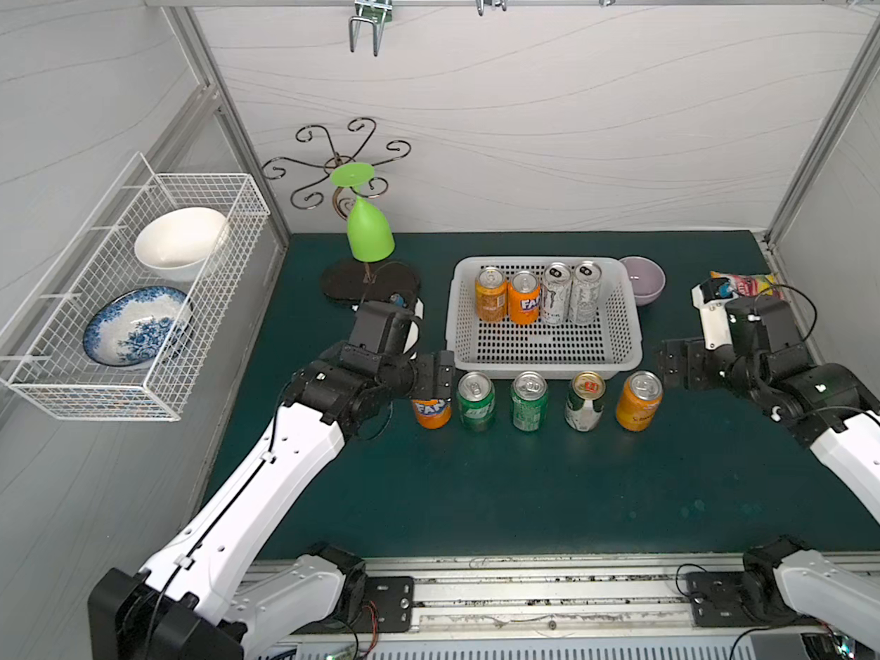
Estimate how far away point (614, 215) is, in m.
1.238
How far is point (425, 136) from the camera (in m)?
1.079
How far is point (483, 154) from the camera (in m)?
1.122
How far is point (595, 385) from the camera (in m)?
0.865
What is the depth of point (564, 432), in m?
0.936
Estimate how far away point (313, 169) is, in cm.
91.1
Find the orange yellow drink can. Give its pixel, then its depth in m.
(641, 393), 0.865 m
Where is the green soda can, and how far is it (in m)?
(476, 389), 0.857 m
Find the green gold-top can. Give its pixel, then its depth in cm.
(584, 410), 86.3 cm
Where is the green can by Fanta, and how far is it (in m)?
(530, 388), 0.863 m
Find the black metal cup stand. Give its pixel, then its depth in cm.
(392, 282), 113.3 cm
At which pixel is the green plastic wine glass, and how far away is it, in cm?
(370, 235), 93.8 cm
